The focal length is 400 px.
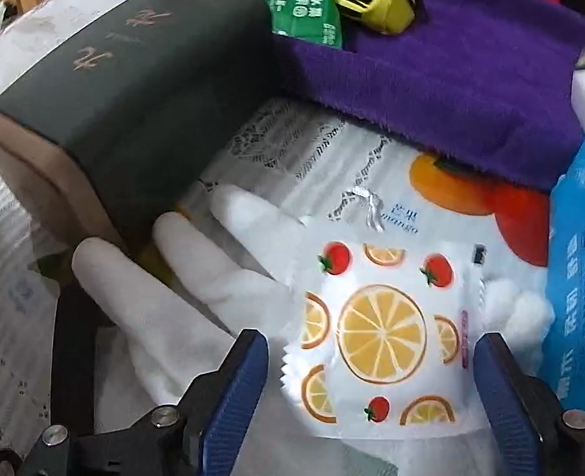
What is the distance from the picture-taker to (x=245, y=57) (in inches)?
6.32

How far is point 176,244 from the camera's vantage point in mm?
143

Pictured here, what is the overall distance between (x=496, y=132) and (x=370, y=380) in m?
0.12

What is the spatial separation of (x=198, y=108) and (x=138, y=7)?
66 mm

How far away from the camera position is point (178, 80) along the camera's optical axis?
0.428 feet

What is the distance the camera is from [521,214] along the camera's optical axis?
0.535ft

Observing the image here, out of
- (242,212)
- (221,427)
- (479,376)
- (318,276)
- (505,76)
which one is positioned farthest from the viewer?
(505,76)

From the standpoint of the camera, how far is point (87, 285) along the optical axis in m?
0.12

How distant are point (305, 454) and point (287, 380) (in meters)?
0.03

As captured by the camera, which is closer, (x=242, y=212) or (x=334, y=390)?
(x=334, y=390)

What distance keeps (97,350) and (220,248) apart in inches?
2.46

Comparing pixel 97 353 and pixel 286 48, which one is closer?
pixel 97 353

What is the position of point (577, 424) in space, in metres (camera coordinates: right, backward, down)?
(0.057, -0.060, 0.040)

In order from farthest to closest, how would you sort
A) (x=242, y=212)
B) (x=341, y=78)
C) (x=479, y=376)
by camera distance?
(x=341, y=78), (x=242, y=212), (x=479, y=376)

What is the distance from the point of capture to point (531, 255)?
153 millimetres

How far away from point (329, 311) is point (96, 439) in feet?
0.24

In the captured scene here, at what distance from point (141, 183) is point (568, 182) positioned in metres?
0.17

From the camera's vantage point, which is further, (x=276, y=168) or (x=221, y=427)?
(x=276, y=168)

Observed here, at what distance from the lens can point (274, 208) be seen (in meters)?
0.15

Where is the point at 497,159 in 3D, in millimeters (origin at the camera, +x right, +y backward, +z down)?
(93, -162, -37)

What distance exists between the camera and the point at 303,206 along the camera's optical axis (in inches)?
6.62

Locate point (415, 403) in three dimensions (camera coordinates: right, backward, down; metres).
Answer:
(0.033, -0.102, 0.047)

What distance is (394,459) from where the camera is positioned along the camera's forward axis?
3.92 inches
